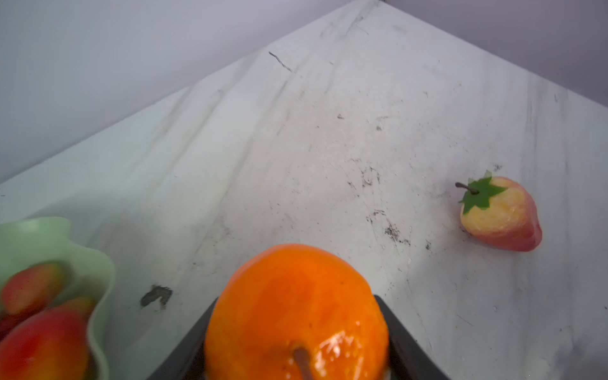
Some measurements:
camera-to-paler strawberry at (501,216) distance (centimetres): 19.2
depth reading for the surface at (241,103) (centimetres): 34.0
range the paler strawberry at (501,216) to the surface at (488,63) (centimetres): 29.6
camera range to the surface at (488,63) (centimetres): 35.3
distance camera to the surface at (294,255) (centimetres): 7.6
